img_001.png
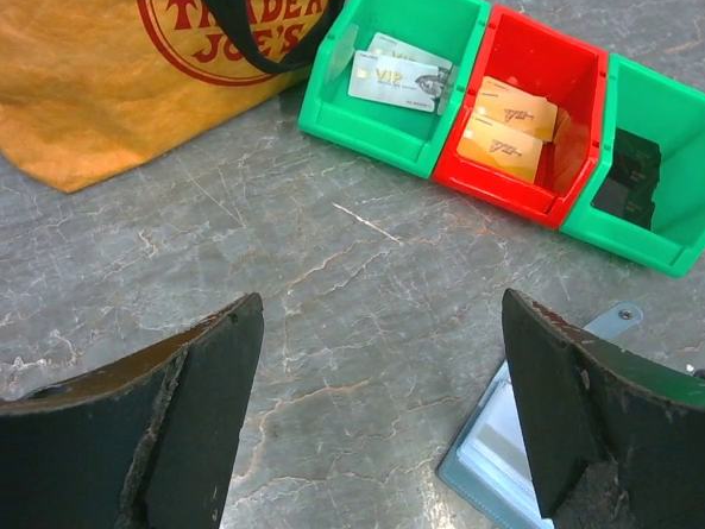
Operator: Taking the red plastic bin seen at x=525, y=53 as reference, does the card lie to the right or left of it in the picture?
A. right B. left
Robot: B
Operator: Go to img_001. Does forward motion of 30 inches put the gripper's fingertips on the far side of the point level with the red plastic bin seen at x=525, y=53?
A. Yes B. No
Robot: A
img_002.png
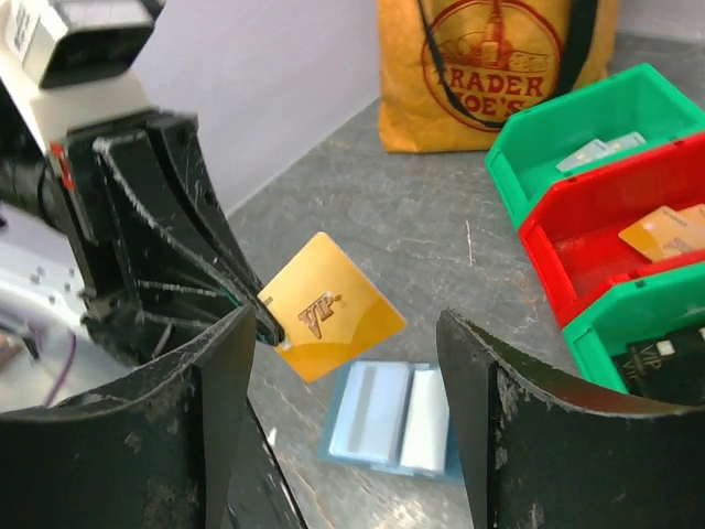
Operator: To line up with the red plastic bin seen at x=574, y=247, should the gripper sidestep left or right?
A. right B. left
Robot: A
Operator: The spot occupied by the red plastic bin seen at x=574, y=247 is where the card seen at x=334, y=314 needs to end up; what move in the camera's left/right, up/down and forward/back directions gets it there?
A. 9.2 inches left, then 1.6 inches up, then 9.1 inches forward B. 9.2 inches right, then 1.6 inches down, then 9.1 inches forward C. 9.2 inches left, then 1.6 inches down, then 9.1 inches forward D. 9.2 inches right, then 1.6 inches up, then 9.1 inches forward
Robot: D
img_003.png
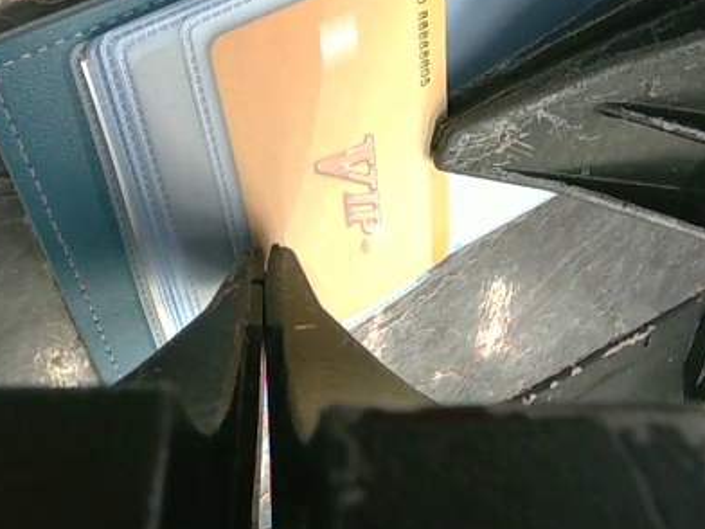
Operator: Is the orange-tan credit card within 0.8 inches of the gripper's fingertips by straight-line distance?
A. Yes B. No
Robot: B
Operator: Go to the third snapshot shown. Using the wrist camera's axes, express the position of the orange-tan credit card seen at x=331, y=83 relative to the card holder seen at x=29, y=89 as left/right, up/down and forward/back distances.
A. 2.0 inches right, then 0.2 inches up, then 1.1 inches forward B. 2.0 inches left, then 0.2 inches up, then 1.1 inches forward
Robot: A
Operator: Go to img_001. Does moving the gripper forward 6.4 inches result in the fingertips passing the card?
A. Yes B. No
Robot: B
